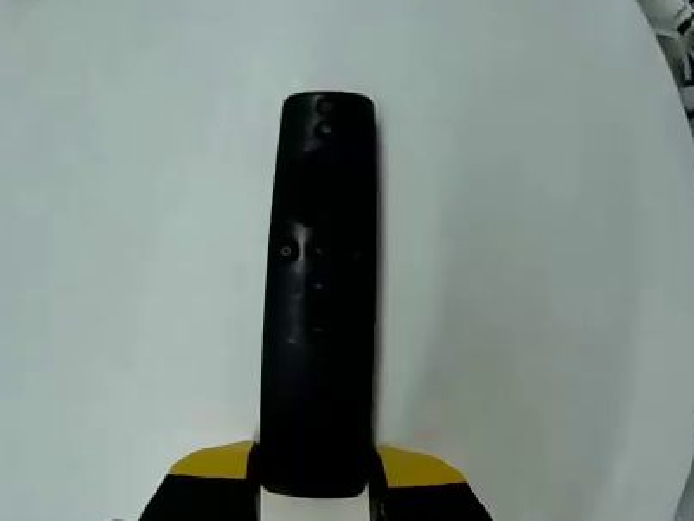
The long black remote at (315, 449): how wide?

37mm.

